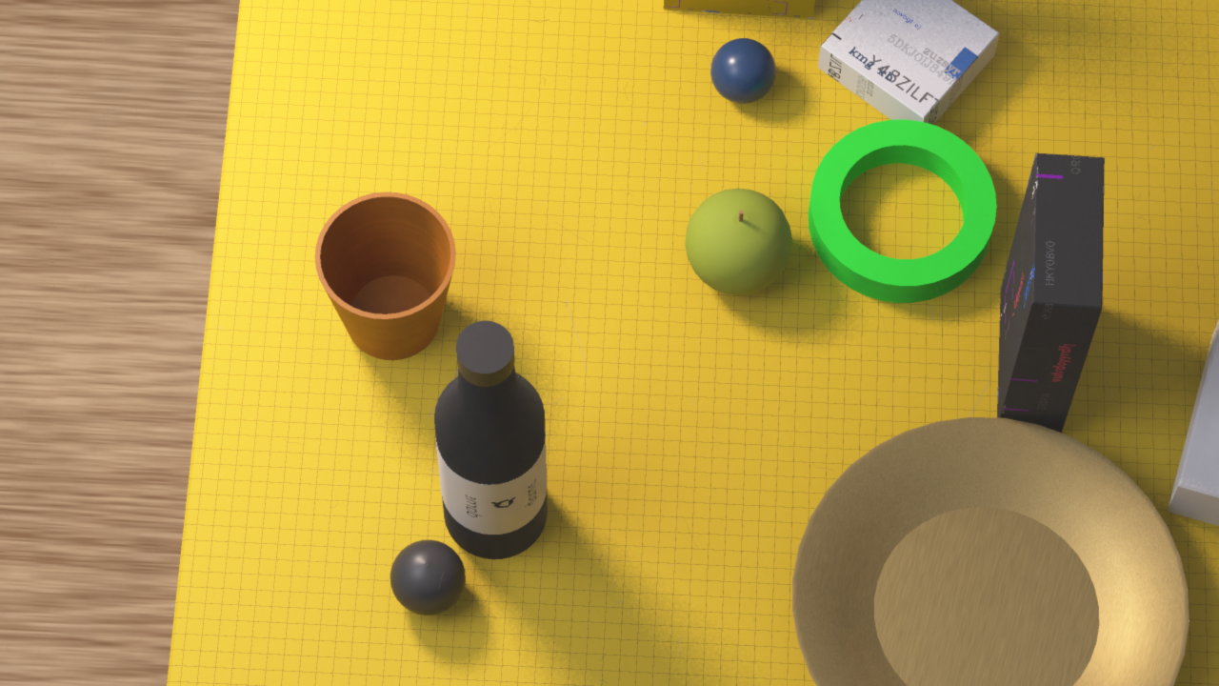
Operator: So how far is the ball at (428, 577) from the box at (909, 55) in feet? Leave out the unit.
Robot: 1.5
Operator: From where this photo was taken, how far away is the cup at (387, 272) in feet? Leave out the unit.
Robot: 6.7
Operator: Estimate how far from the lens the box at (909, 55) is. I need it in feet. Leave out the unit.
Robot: 6.8
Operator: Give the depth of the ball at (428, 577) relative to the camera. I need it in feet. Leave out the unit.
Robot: 6.3
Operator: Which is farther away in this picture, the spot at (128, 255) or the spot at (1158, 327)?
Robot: spot at (128, 255)
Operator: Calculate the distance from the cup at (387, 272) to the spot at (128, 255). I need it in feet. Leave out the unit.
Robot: 2.8
